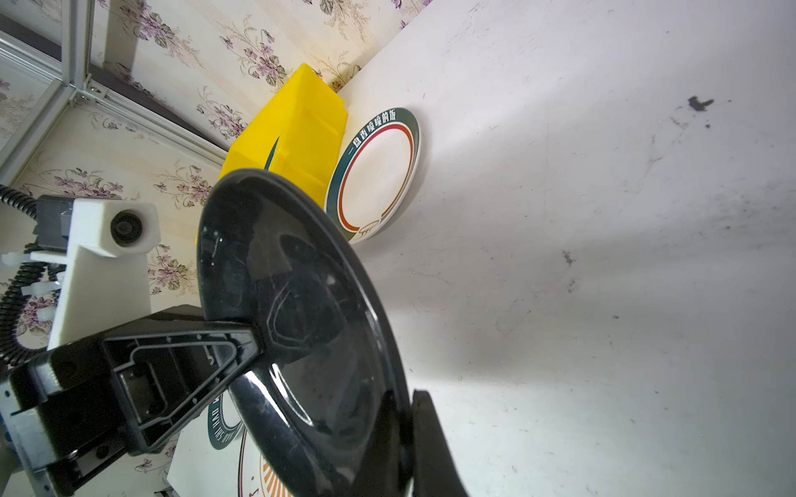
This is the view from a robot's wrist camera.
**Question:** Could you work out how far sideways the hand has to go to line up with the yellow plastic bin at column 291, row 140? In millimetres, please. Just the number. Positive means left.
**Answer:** +154

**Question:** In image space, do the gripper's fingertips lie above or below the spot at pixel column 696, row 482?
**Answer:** above

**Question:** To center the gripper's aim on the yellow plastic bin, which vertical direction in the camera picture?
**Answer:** up

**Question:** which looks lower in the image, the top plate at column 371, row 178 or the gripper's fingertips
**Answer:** the gripper's fingertips

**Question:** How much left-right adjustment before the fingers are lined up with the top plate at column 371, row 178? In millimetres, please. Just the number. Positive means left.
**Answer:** +38

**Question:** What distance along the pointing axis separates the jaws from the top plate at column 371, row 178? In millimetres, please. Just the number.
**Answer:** 318

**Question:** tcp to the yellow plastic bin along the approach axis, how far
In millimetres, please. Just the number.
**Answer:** 359

